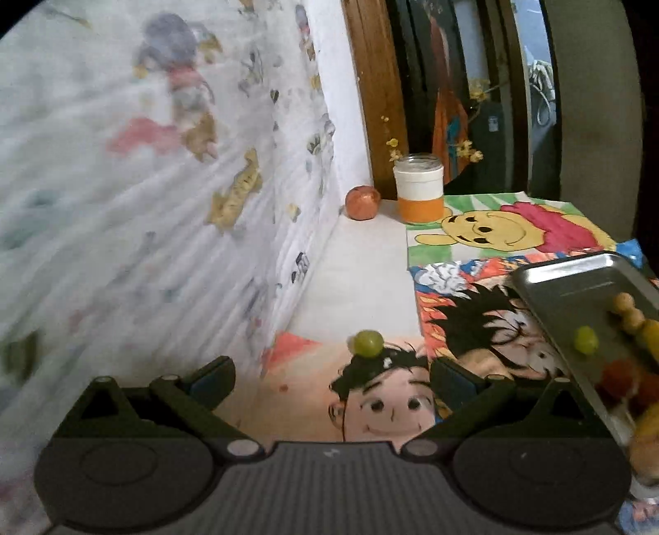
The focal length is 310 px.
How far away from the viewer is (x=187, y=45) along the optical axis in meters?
0.105

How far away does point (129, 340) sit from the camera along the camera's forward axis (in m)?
0.093

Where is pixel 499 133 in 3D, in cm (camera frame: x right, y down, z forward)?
(107.4, -97.5, 156.7)

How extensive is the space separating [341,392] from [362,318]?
9.5cm

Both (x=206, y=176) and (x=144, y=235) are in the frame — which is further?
(x=206, y=176)

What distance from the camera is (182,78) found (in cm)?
10.9

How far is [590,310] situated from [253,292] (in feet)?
1.100

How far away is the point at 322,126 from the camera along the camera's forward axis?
35.6 cm

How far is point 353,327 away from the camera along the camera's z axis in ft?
0.986

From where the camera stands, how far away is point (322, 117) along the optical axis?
1.178 ft

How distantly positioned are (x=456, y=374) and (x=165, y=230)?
135 mm

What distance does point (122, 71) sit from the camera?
2.92 inches

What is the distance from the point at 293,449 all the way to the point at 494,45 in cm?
269.8

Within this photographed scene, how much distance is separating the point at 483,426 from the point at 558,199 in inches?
74.09

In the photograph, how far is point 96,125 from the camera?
70mm

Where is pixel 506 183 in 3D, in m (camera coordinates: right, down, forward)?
(1.435, -0.836, 2.118)

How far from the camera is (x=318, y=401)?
0.228m

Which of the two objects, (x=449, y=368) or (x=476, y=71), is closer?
(x=449, y=368)

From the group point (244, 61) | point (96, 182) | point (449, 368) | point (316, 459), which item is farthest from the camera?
point (244, 61)

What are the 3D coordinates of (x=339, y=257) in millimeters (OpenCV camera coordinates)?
(9, -39, 431)

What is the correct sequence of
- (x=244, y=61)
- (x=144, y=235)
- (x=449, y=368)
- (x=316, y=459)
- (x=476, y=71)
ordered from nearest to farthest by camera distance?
(x=316, y=459), (x=144, y=235), (x=449, y=368), (x=244, y=61), (x=476, y=71)

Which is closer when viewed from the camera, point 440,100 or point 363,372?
point 363,372

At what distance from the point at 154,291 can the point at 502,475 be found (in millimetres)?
127
